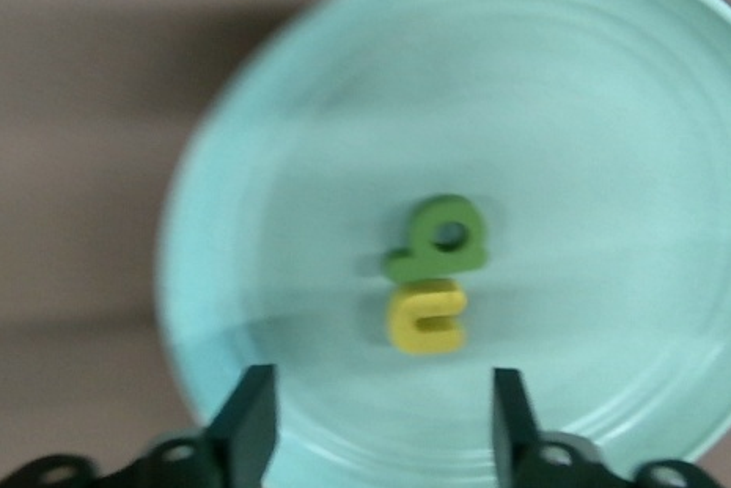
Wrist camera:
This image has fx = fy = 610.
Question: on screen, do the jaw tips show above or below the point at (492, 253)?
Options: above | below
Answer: below

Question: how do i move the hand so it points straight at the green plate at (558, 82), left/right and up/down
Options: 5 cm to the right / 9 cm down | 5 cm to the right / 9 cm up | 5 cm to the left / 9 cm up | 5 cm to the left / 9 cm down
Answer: 5 cm to the right / 9 cm up

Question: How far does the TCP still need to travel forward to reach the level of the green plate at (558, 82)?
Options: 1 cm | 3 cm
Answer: 3 cm

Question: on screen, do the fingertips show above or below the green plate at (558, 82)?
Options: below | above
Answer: below

